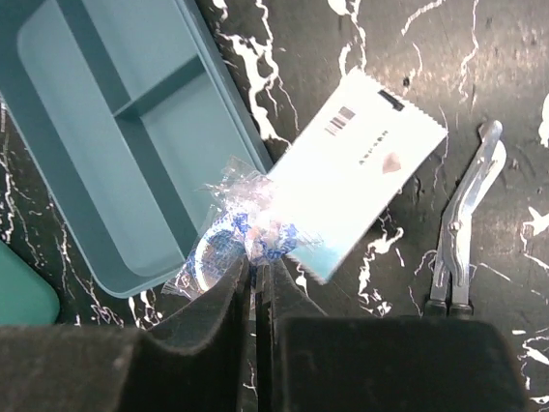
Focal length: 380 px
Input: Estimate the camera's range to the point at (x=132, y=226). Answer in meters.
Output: about 0.280 m
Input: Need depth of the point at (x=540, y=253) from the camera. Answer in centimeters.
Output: about 19.1 cm
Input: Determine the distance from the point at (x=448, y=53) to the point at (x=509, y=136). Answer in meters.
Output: about 0.051 m
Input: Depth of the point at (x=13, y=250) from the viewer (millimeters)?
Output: about 337 mm
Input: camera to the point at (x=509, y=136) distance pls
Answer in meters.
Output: about 0.186 m
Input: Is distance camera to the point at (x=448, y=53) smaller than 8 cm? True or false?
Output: false
